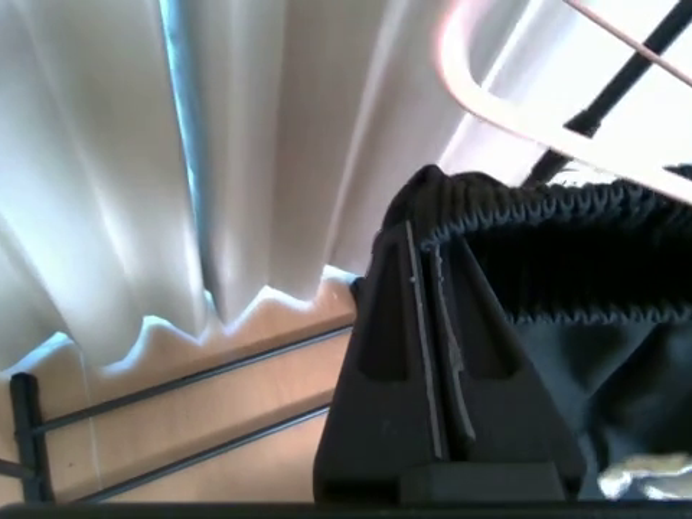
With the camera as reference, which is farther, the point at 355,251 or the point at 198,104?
the point at 355,251

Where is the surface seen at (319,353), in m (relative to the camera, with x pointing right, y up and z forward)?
(-0.064, -0.236, 1.182)

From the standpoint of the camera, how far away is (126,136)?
55.3 centimetres

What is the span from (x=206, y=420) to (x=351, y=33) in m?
0.869

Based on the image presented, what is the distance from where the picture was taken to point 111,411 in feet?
3.397

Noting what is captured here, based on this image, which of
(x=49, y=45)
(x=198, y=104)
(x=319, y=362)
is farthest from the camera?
(x=319, y=362)

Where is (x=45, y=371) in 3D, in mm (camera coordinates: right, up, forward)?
(-638, -239, 1049)

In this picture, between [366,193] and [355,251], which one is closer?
[366,193]

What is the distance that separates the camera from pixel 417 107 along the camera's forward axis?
2.142 feet

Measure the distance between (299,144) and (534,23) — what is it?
349 mm

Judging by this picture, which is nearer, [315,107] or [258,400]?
[315,107]

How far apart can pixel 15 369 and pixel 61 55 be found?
0.834m

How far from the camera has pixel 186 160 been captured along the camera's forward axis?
617 millimetres

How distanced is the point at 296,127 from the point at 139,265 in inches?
15.03

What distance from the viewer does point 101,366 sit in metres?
1.068

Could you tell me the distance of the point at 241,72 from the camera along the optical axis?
517 millimetres

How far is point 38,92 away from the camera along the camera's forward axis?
1.568 ft

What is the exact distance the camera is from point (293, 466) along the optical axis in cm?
104.4

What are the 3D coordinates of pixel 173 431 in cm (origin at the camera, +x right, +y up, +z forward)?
(-36.8, -37.1, 103.7)

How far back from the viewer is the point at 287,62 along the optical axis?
558 mm

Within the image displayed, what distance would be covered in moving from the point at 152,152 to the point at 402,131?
1.116ft

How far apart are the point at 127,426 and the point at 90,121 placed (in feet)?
2.405

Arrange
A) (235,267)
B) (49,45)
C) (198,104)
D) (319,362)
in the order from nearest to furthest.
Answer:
(49,45) → (198,104) → (235,267) → (319,362)
